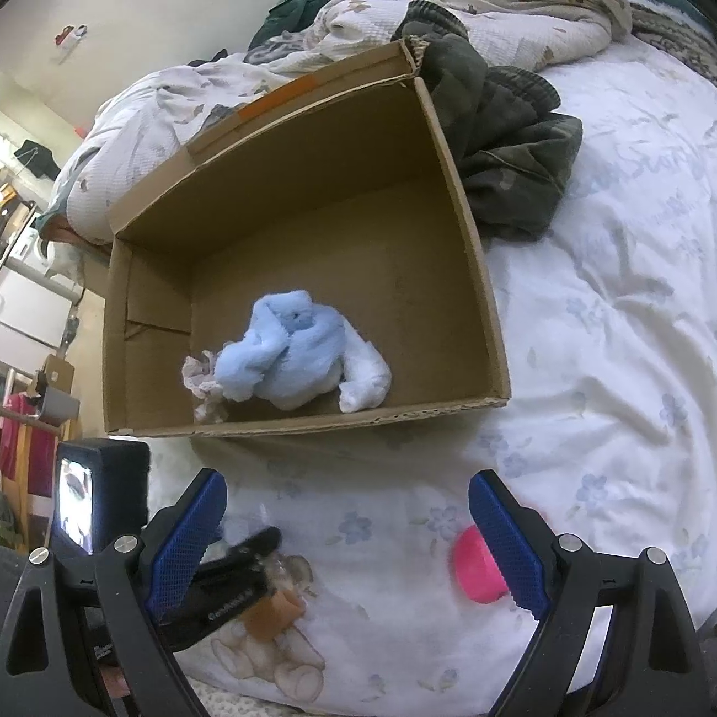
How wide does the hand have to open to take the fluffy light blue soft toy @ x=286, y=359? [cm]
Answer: It measures about 6.5 centimeters.
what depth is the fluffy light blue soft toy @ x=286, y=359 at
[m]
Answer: Maybe 0.205 meters.
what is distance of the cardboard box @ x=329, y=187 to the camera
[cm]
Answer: About 24.0 centimeters.
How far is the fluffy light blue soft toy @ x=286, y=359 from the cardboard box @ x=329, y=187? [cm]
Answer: I'd say 14.8 centimeters.
